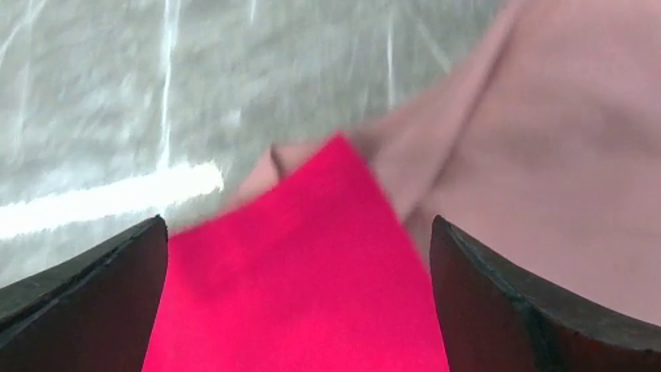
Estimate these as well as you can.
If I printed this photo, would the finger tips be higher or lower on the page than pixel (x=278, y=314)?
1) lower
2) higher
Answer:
2)
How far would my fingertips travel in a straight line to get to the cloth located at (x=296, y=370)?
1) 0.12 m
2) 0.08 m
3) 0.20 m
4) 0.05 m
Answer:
1)
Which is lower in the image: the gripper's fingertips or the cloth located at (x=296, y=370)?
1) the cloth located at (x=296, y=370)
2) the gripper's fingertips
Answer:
1)
